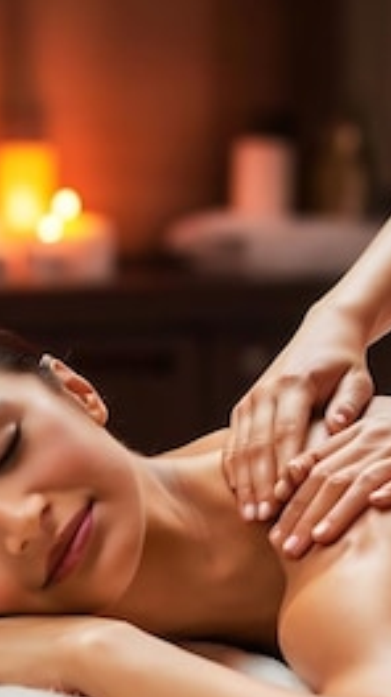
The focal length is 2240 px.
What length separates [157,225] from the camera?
133 inches

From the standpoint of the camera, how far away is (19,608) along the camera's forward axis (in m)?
1.54

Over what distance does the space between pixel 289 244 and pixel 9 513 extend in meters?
1.65

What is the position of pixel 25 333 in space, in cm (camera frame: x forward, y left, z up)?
(266, 20, 2)

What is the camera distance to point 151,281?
9.32 ft

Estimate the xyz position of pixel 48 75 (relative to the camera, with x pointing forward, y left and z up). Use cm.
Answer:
(327, 21, 40)

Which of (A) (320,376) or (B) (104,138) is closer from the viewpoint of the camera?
(A) (320,376)

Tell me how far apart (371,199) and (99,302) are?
81 cm

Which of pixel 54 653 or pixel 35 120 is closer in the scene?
pixel 54 653

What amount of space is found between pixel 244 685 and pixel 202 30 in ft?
7.14

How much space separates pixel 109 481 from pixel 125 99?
187cm

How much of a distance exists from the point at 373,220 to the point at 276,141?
19 cm

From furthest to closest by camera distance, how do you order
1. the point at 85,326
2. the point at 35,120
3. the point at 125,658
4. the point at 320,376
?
the point at 35,120, the point at 85,326, the point at 320,376, the point at 125,658

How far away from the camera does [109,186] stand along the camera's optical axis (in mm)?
3345

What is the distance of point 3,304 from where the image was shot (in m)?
2.65

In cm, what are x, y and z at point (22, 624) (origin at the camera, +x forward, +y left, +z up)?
(150, 12, -19)

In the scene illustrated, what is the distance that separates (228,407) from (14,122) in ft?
2.16

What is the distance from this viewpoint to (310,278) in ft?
9.46

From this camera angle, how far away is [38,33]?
3256 millimetres

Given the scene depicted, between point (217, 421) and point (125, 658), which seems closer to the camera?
point (125, 658)

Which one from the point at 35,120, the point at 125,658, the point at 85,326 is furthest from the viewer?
the point at 35,120

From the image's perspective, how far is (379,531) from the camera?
58.6 inches

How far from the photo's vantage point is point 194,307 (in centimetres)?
275
